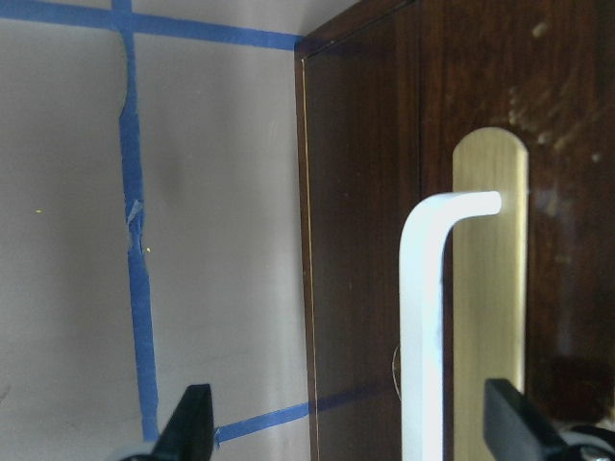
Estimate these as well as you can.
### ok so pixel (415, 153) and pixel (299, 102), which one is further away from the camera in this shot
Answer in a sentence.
Pixel (299, 102) sits farther back.

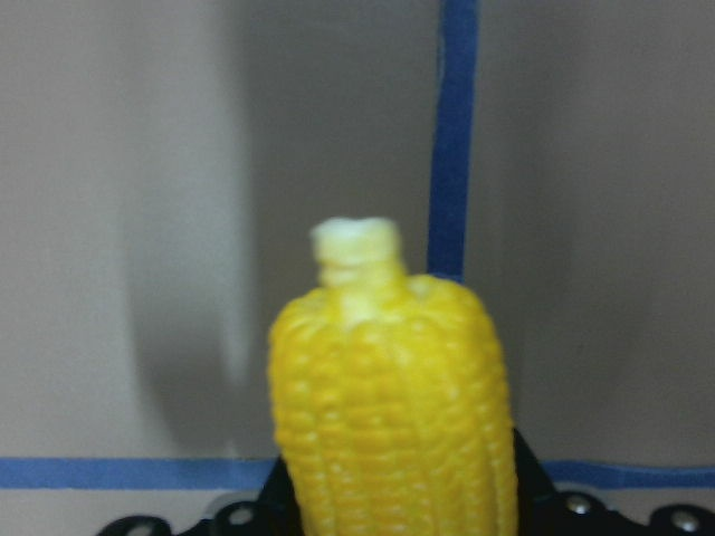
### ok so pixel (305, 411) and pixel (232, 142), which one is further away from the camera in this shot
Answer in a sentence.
Pixel (232, 142) sits farther back.

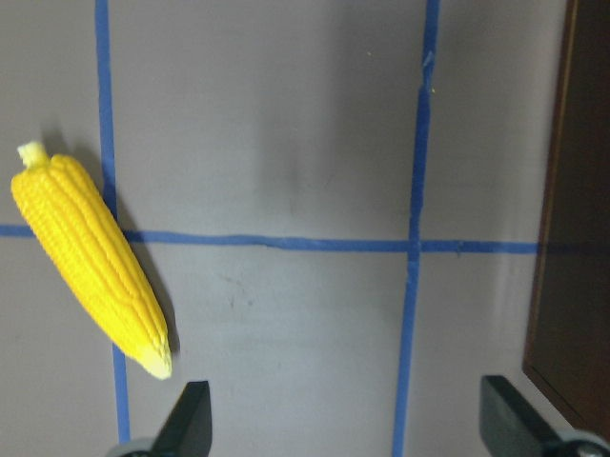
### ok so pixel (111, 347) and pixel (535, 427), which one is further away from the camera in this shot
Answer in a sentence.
Pixel (111, 347) sits farther back.

